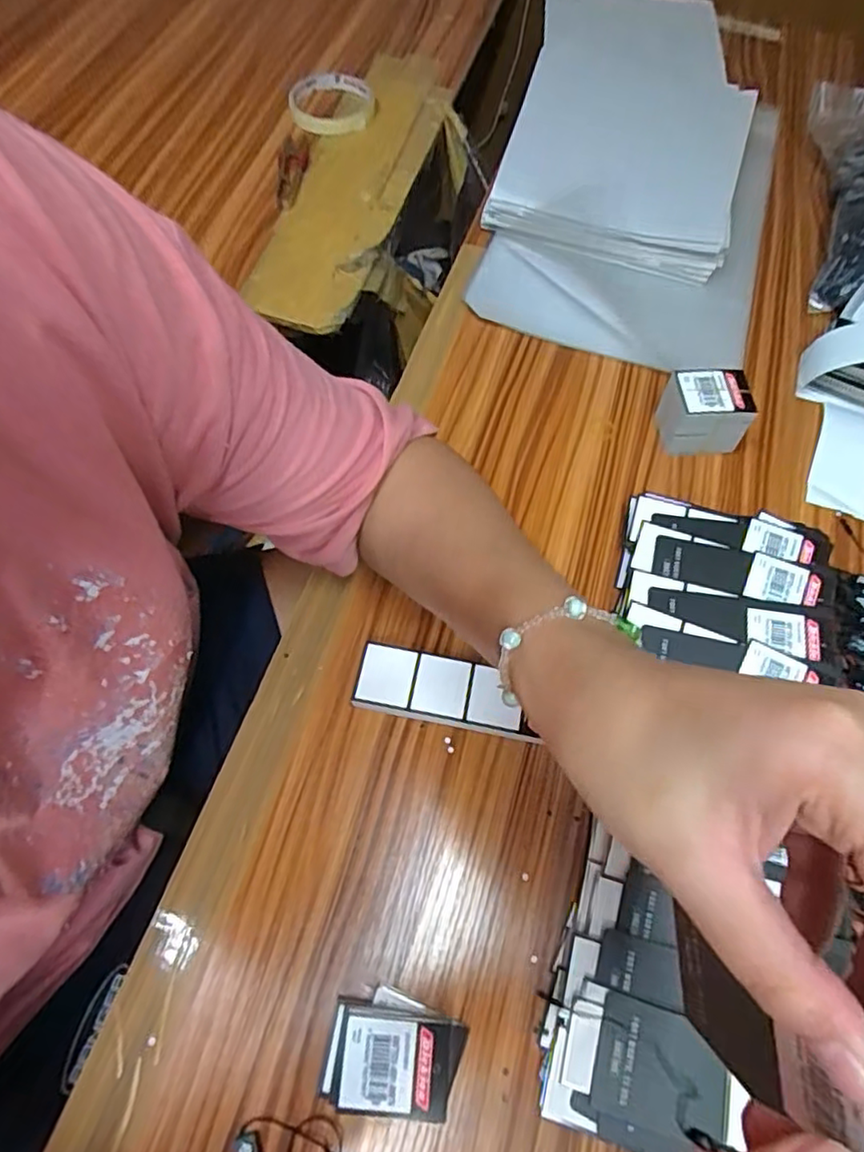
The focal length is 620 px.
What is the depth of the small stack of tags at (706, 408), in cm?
44.7
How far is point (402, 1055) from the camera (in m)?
0.286
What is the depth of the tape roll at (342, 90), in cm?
61.6
